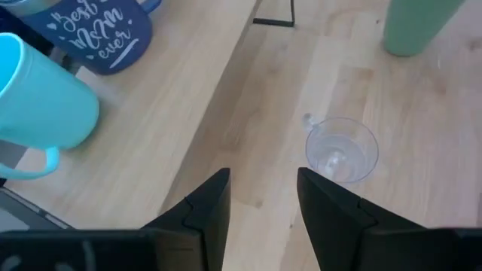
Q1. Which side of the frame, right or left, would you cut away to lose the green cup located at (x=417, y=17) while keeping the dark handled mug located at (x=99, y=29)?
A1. right

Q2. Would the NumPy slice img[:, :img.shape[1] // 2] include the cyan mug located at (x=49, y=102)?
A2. yes

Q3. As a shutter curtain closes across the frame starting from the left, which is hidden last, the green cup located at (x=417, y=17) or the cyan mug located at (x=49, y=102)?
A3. the green cup

